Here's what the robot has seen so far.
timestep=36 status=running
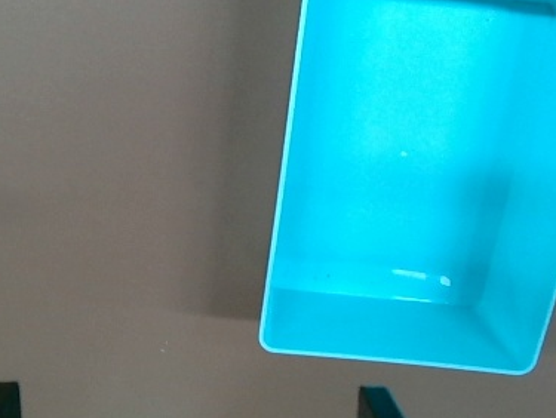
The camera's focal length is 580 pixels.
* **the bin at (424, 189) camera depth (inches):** 22.1
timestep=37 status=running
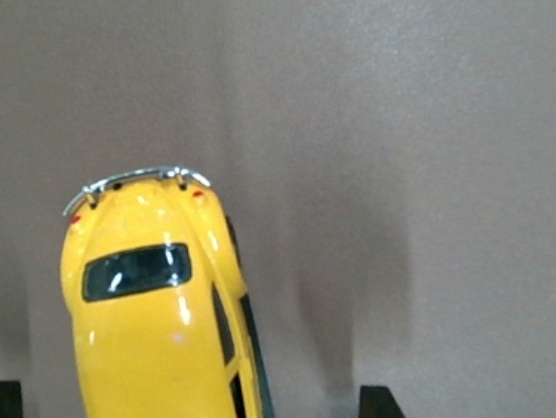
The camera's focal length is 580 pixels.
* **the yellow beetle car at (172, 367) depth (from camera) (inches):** 5.0
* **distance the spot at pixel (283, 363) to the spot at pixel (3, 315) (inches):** 3.3
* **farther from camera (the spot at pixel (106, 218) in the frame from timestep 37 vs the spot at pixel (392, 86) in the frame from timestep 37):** spot at pixel (392, 86) in the frame from timestep 37
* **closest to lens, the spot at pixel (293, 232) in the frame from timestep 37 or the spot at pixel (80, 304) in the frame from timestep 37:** spot at pixel (80, 304) in the frame from timestep 37
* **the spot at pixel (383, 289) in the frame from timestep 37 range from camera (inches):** 6.5
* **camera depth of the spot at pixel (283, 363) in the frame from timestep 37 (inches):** 6.5
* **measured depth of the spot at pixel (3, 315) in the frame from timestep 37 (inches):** 6.4
